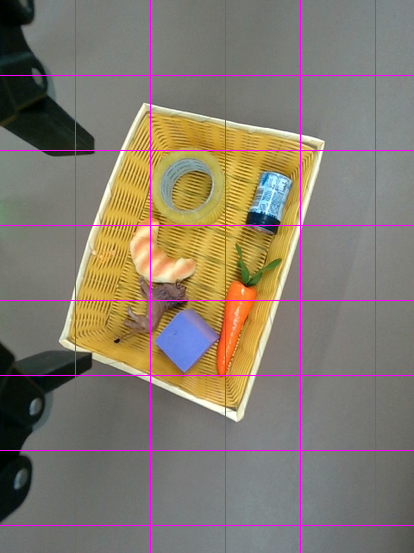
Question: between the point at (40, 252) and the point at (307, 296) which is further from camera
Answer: point at (40, 252)

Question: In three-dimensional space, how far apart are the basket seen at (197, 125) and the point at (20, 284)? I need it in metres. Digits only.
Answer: 0.413

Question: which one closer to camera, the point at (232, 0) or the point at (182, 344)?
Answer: point at (182, 344)

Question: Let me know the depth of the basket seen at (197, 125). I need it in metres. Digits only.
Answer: 0.495

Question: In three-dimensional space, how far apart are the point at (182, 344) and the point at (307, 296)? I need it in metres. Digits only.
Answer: 0.196

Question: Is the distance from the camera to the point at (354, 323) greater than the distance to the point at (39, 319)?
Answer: No.

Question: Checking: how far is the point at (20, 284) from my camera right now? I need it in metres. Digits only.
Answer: 0.598

